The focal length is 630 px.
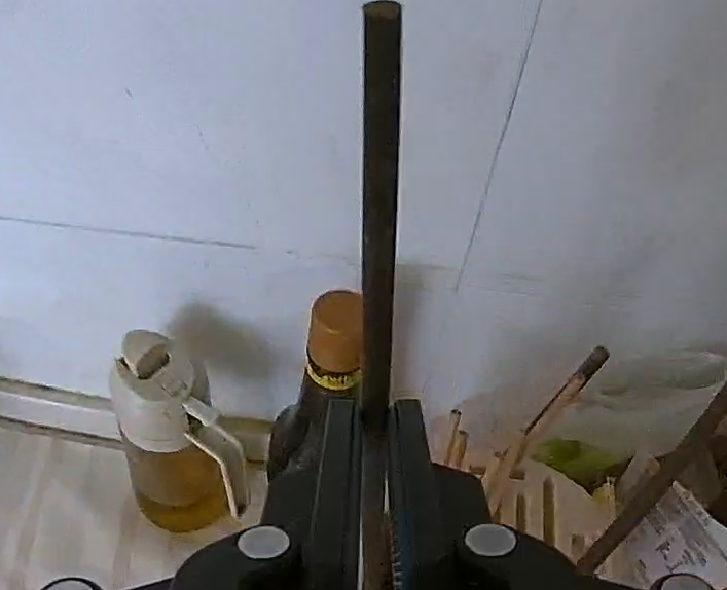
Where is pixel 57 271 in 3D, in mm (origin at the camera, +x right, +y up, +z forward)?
(-201, 13, 378)

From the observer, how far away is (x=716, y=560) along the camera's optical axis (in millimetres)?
324

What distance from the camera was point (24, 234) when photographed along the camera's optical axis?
355 millimetres

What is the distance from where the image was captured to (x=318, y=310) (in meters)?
0.32

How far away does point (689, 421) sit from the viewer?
0.38 m

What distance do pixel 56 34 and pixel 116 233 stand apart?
0.422 feet

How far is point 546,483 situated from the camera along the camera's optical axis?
31.0 cm

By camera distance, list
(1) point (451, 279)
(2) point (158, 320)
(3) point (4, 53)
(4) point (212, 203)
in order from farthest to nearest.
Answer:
1. (2) point (158, 320)
2. (1) point (451, 279)
3. (4) point (212, 203)
4. (3) point (4, 53)

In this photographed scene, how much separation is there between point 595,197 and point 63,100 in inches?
11.24

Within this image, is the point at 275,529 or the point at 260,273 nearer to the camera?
the point at 275,529

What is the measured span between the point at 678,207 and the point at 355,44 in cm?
20.0

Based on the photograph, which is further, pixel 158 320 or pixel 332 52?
pixel 158 320

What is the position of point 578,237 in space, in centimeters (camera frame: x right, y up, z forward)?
(12.1, 3.1, 34.1)

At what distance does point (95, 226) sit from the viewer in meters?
0.35

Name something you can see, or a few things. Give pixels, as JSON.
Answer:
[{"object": "dark round chopstick", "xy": [378, 211]}]

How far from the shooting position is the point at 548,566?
0.243 ft

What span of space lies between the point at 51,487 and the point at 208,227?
287mm

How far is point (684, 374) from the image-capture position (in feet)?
1.35
